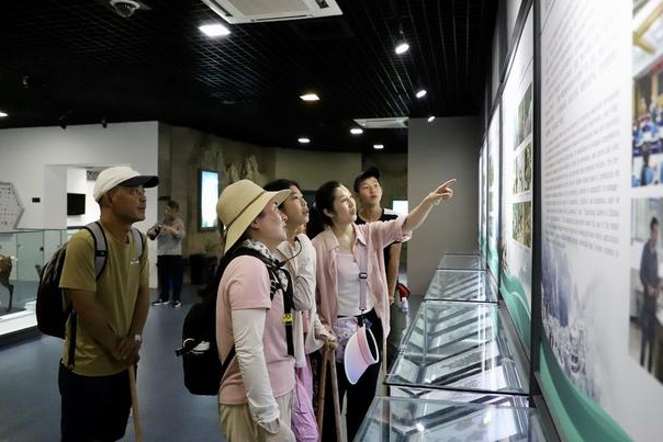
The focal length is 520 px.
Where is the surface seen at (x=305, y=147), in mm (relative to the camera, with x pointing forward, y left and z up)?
(13377, 661, 1879)

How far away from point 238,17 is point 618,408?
362cm

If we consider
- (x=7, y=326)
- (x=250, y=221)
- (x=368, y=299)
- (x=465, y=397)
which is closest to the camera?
(x=465, y=397)

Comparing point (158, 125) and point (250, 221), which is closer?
point (250, 221)

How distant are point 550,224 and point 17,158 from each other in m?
10.6

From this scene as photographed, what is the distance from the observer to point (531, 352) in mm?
1579

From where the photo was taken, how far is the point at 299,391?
2.05 meters

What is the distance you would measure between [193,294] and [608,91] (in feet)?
28.6

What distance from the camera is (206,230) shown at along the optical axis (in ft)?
34.7

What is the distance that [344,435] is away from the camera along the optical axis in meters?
3.23

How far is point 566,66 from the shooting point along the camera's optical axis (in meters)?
1.12

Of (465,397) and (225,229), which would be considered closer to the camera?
(465,397)

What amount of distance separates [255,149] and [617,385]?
1224cm

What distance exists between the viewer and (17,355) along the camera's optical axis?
5.24 meters

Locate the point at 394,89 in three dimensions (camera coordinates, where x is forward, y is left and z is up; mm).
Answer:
(6553, -789, 1649)

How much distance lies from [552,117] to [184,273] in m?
9.77

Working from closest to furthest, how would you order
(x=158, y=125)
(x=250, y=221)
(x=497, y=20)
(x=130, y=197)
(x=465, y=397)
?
(x=465, y=397) < (x=250, y=221) < (x=130, y=197) < (x=497, y=20) < (x=158, y=125)

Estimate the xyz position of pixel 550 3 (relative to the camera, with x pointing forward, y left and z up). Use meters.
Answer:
(1.32, -0.55, 0.55)

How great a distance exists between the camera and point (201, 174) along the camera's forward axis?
10074 millimetres

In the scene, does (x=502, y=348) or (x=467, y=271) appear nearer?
(x=502, y=348)

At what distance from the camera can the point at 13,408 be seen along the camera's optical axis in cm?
384

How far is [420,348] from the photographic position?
6.97 ft

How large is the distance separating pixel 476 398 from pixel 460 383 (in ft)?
0.61
